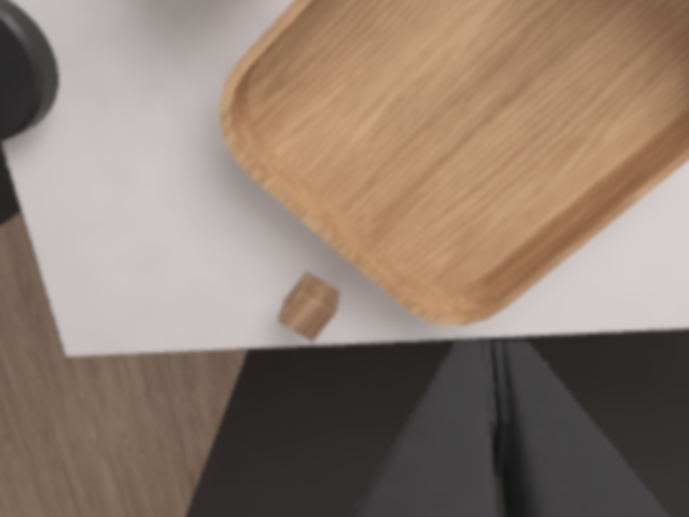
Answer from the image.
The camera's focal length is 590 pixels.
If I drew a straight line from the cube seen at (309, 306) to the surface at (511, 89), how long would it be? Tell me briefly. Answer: About 19.3 cm apart.
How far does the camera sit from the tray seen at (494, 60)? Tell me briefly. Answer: Maybe 33.9 cm.
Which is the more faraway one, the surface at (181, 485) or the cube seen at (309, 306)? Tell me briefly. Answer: The surface at (181, 485).
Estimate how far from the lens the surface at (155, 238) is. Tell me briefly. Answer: The camera is 42.1 cm from the surface at (155, 238).
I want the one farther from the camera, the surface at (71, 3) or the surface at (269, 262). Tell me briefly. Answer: I think the surface at (269, 262).
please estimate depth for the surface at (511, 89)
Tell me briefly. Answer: It's 34.6 cm away.
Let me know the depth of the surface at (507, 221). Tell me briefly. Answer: About 38.9 cm from the camera.
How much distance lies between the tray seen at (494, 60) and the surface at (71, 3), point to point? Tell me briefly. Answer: ~24.8 cm
